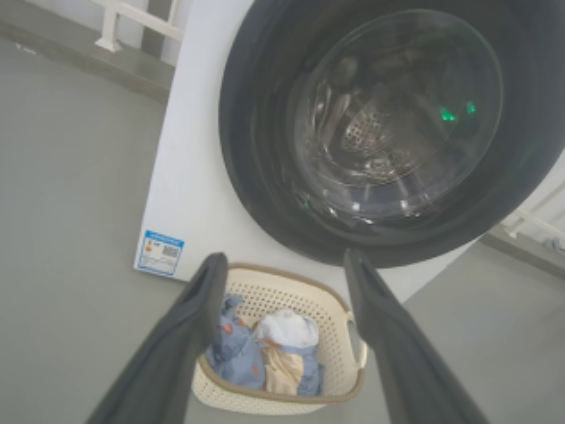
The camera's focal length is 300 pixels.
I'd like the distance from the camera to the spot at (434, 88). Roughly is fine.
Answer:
16 inches.
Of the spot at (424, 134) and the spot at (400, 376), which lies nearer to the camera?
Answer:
The spot at (400, 376).
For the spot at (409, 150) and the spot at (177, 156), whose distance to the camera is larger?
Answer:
The spot at (409, 150).
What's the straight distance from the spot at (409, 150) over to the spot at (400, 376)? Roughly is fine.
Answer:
19 inches.
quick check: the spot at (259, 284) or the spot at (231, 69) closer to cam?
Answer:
The spot at (231, 69).
